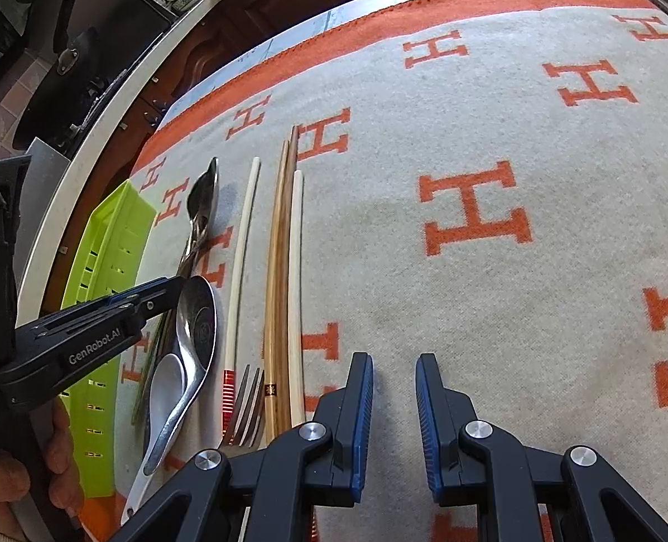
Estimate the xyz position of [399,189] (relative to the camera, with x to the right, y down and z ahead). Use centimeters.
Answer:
(3.2, -4.1, 16.6)

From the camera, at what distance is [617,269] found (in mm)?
98

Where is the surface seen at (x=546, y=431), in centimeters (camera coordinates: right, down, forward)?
(7.1, 5.6, 9.2)

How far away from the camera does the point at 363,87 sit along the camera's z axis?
22.1cm

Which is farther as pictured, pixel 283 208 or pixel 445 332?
pixel 283 208

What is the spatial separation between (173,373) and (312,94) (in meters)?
0.227

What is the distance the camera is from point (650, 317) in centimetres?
8.4

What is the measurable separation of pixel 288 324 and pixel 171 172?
0.912 feet

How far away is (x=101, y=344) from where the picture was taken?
12.8cm

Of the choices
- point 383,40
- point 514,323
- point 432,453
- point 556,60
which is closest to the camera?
point 432,453

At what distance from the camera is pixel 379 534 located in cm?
10.6

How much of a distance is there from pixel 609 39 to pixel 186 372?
349mm

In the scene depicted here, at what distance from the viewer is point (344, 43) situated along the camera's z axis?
0.272 metres

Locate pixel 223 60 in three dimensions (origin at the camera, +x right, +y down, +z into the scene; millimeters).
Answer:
(-301, -525, 720)

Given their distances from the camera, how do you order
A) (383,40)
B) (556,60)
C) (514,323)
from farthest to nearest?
(383,40), (556,60), (514,323)

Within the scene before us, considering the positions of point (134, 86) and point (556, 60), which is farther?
point (134, 86)

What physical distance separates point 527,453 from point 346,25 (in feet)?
1.238

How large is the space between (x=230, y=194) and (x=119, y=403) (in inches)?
7.89

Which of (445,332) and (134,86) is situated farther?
(134,86)

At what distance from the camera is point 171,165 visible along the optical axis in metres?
0.353

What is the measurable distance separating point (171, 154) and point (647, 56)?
0.468 metres

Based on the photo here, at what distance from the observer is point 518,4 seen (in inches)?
7.39

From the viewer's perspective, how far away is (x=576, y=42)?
14.6 centimetres
